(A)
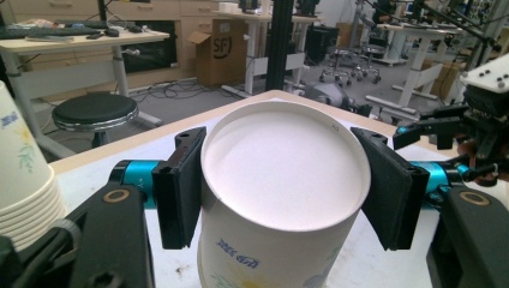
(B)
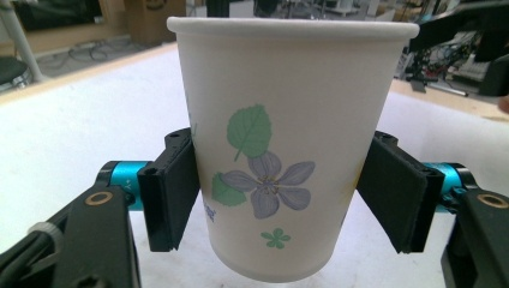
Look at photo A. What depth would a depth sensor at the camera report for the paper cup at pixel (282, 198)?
From the lens, the paper cup at pixel (282, 198) is about 75 mm away.
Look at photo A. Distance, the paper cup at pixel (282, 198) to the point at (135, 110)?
The paper cup at pixel (282, 198) and the point at (135, 110) are 1184 mm apart.
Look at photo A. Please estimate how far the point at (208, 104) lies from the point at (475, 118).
The Euclidean distance from the point at (208, 104) to the point at (475, 118) measures 2156 mm.
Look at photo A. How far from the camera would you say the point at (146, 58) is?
Measured from the camera, the point at (146, 58) is 2547 mm away.
